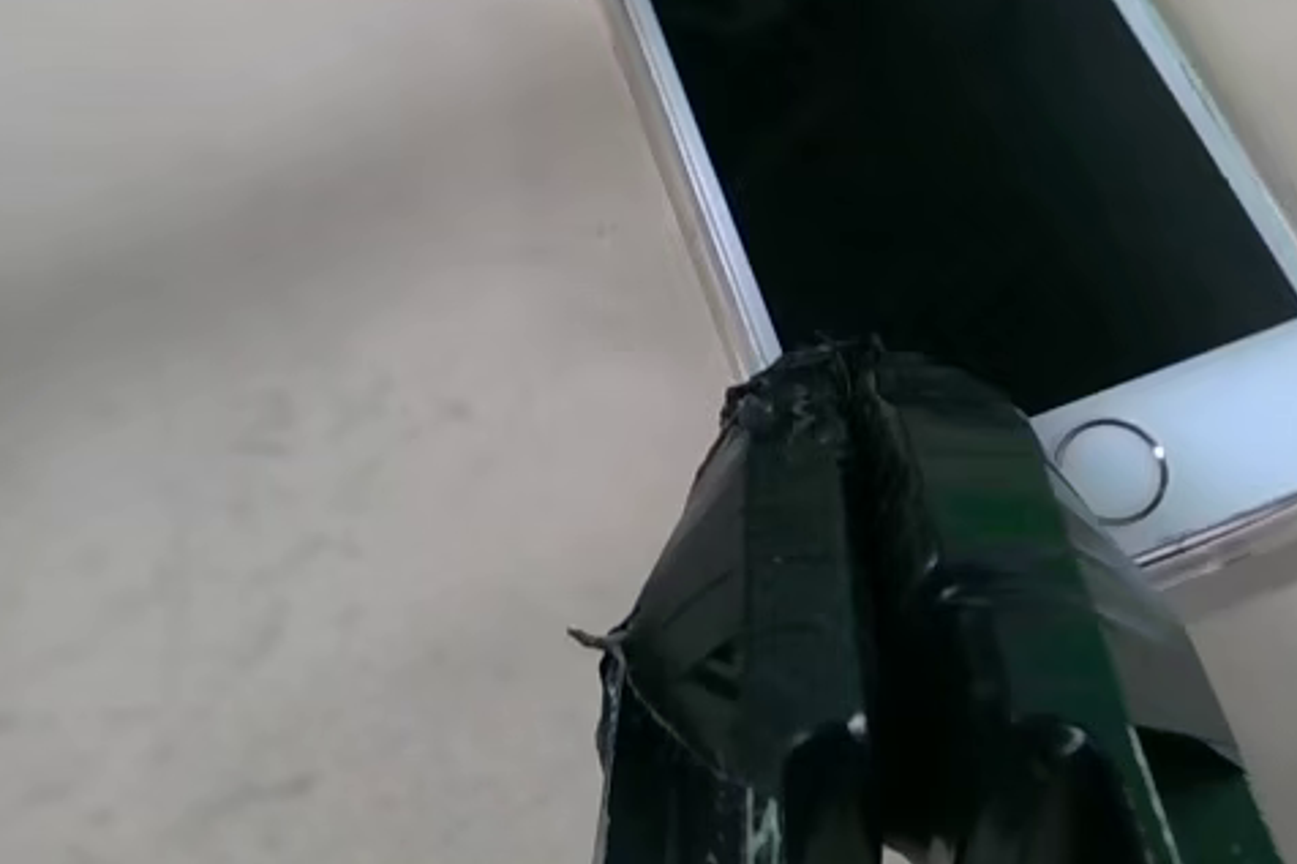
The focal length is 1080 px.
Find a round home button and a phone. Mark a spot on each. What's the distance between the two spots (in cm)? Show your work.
Round home button: at (1110, 459), depth ≈ 10.0 cm
Phone: at (946, 143), depth ≈ 11.3 cm
Offset in the image plane ≈ 3.4 cm
Depth offset = 11.3 - 10.0 = 1.3 cm
Straight-line distance = sqrt(offset in the image plane^2 + depth offset^2) = sqrt(3.4^2 + 1.3^2) = 3.6 cm
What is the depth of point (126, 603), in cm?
11.4
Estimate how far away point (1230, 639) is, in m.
0.10
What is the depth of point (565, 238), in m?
0.12
